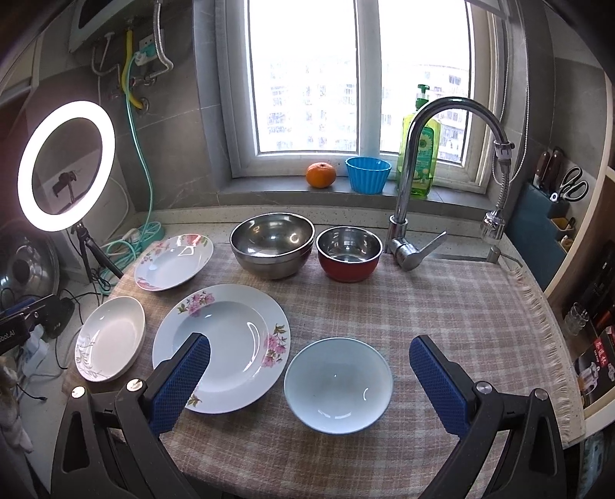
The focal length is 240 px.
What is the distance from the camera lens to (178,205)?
629 mm

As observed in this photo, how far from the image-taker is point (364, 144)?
57.6 cm

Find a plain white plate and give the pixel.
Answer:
[109, 339]

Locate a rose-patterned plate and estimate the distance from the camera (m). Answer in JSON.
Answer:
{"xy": [174, 262], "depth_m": 0.457}

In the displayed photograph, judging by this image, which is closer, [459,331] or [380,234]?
[459,331]

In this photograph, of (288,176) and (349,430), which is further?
(288,176)

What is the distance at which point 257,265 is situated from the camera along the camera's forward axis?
35.6 centimetres

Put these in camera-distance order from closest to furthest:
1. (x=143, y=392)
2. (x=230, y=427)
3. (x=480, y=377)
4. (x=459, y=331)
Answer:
(x=143, y=392) < (x=230, y=427) < (x=480, y=377) < (x=459, y=331)

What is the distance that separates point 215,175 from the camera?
56.7cm

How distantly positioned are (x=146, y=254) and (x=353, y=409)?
1.618 feet

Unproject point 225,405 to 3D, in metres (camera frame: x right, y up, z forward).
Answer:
(-0.095, -0.160, 0.227)

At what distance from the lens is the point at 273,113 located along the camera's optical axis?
567mm

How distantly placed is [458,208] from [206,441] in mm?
706

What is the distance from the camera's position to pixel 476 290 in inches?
14.55

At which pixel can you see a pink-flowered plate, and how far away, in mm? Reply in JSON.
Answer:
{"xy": [222, 345], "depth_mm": 308}

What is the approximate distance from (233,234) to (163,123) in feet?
1.334

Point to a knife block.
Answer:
[545,204]

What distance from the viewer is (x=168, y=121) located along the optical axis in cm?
45.0

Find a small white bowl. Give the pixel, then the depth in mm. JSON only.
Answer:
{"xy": [337, 383], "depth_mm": 244}

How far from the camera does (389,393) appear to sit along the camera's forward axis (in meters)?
0.205

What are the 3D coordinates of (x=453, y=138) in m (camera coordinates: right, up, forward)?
(0.449, 0.399, 0.556)

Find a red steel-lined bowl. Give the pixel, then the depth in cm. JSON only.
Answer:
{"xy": [349, 252], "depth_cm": 42.8}

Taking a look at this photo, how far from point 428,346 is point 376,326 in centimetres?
24.6
